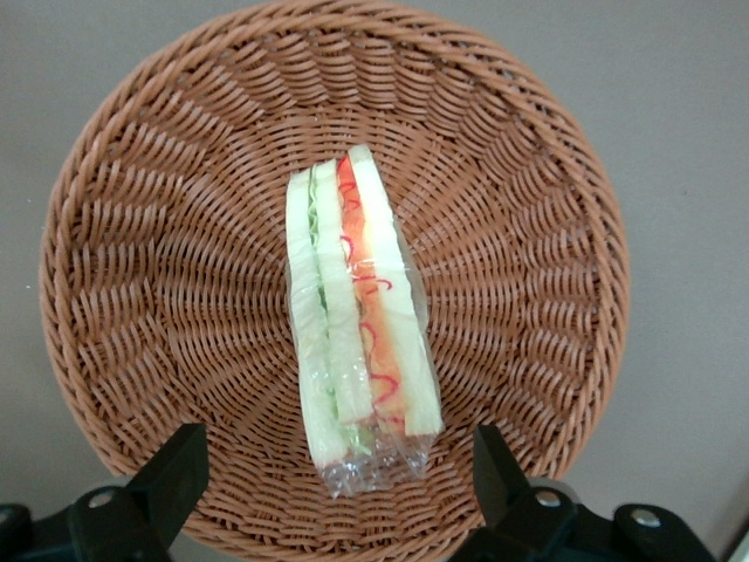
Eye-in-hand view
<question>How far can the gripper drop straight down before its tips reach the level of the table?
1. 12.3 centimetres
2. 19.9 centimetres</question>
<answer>1</answer>
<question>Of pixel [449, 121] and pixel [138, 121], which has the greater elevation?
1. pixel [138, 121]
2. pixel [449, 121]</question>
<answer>1</answer>
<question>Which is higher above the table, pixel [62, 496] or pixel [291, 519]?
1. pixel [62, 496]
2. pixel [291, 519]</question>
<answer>2</answer>
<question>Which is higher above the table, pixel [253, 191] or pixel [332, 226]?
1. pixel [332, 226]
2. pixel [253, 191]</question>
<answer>1</answer>
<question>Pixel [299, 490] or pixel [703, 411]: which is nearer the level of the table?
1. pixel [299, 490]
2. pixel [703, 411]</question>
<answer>2</answer>
